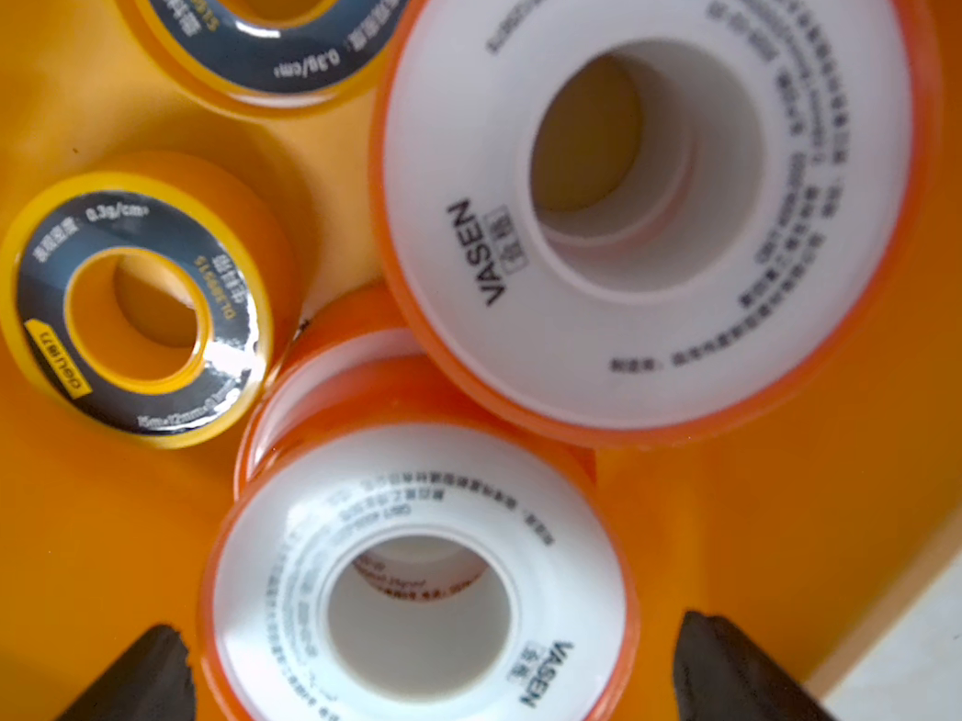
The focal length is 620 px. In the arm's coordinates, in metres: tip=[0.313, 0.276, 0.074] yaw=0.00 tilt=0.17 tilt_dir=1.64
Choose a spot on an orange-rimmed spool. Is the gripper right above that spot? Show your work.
Orange-rimmed spool: pixel (570, 592)
Spot straight below the gripper: (443, 583)
Offset right in the image ≈ 0.021 m
Offset up in the image ≈ 0.004 m
Image right, in the arm's axes = (cos(yaw), sin(yaw)) = (cos(0.00), sin(0.00)) = (1.000, 0.000)
Image up, in the arm's axes = (-sin(yaw), cos(yaw)) = (0.000, 1.000)
Move = offset right * image right + offset up * image up = 0.021 * (1.000, 0.000) + 0.004 * (0.000, 1.000) = (0.021, 0.004) m
Target = tip + move = (0.313, 0.276) + (0.021, 0.004) = (0.334, 0.280) m
Distance to move = sqrt(0.021^2 + 0.004^2) = 0.021 m
Lined up (within 0.02 m)? 0.021 >= 0.02, so no
